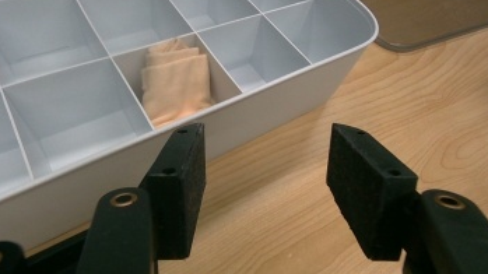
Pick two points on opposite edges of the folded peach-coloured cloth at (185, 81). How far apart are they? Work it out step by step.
Real size ≈ 4.6 cm
Endpoints: (143, 85), (208, 80)
Apparent size = √((208 - 143)² + (85 - 80)²) = 65 px
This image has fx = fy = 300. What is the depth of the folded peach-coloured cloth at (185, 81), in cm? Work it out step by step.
Distance from the camera = focal length · real size / apparent size = 300 · 4.6 / 65 = 21.2 cm
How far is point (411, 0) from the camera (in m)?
0.41
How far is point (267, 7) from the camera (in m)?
0.32
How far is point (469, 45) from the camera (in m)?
0.37
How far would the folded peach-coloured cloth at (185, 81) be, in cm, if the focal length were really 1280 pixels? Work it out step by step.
Distance from the camera = focal length · real size / apparent size = 1280 · 4.6 / 65 = 90.6 cm
